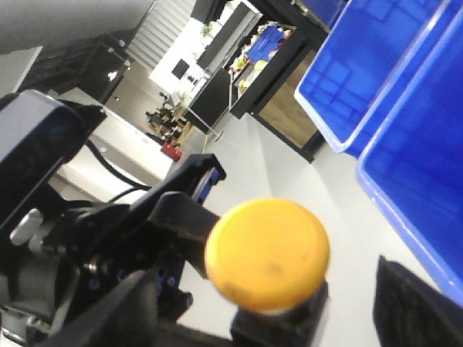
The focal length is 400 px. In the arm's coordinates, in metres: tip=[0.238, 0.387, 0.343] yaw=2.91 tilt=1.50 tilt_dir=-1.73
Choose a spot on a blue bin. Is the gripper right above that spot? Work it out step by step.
Blue bin: at (439, 166)
Spot straight below the gripper: (267, 295)
Error right in the picture ≈ 0.059 m
Error up in the picture ≈ 0.324 m
Picture right, in the arm's axes = (cos(yaw), sin(yaw)) = (cos(2.91), sin(2.91)) = (-0.973, 0.230)
Picture up, in the arm's axes = (-sin(yaw), cos(yaw)) = (-0.230, -0.973)
Move = error right · picture right + error up · picture up = 0.059 · (-0.973, 0.230) + 0.324 · (-0.230, -0.973) = (-0.132, -0.302) m
Target = tip + move = (0.238, 0.387) + (-0.132, -0.302) = (0.106, 0.085) m
Distance to move = √((-0.132)² + (-0.302)²) = 0.330 m
Lined up (within 0.02 m)? 0.330 ≥ 0.02, so no
